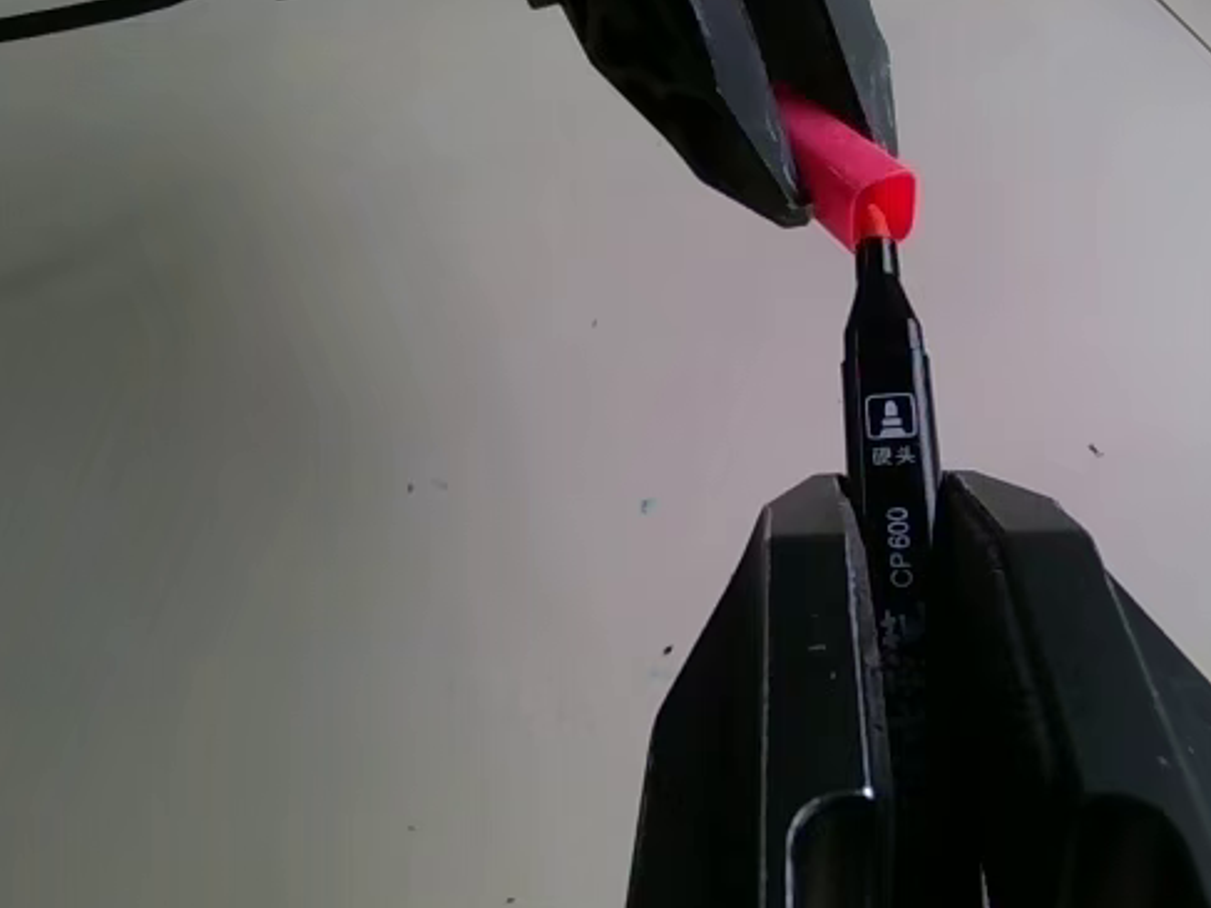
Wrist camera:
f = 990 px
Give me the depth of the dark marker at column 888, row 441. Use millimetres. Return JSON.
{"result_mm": 96}
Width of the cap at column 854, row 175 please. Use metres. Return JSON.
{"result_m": 0.011}
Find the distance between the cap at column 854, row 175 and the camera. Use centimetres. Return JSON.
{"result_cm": 11.1}
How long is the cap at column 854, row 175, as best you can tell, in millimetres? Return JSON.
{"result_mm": 18}
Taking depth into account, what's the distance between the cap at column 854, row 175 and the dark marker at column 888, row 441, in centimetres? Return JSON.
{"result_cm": 3.4}
